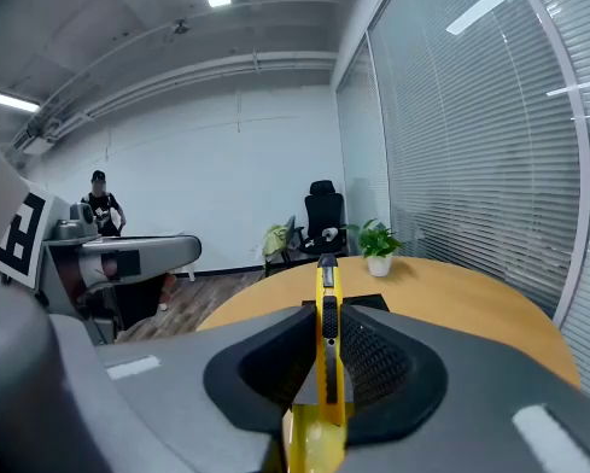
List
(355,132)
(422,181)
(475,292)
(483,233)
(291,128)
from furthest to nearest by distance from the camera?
1. (291,128)
2. (355,132)
3. (422,181)
4. (483,233)
5. (475,292)

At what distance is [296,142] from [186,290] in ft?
7.959

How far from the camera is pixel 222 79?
2.051m

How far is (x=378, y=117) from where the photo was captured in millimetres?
1063

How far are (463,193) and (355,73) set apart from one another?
1532 millimetres

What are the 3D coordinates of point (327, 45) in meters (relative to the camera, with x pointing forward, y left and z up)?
(1.690, -0.321, 2.615)

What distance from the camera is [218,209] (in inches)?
98.22

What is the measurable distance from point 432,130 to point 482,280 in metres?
0.695

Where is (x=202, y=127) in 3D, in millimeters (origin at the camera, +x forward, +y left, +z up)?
(2221, 1363, 1467)

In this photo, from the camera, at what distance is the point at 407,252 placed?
41.16 inches

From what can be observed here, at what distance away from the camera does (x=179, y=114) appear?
216.7 centimetres

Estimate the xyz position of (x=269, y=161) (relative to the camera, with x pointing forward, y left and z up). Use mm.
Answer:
(2331, 363, 996)

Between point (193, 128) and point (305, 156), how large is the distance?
5.462 feet

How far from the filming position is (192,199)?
8.076ft

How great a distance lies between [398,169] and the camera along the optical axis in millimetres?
969

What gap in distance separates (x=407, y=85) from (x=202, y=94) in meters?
2.729

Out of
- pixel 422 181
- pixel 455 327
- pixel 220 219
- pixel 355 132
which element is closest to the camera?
pixel 455 327

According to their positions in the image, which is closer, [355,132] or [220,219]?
[355,132]

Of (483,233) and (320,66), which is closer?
(483,233)

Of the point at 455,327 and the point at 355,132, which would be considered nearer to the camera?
the point at 455,327

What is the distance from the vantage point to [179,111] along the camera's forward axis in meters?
2.158

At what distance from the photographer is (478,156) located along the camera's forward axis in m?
0.417

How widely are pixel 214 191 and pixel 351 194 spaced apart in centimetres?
183.6
